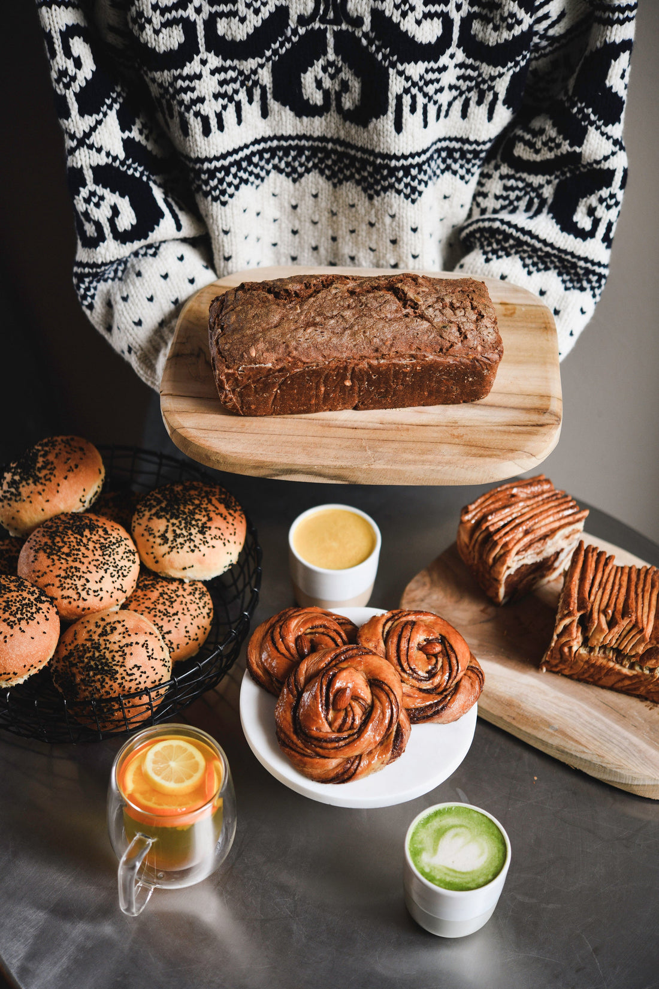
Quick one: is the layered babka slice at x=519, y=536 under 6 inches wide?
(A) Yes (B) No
(A) Yes
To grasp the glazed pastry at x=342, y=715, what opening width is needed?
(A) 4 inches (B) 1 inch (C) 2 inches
(A) 4 inches
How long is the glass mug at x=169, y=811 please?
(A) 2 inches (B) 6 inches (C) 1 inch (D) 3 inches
(B) 6 inches
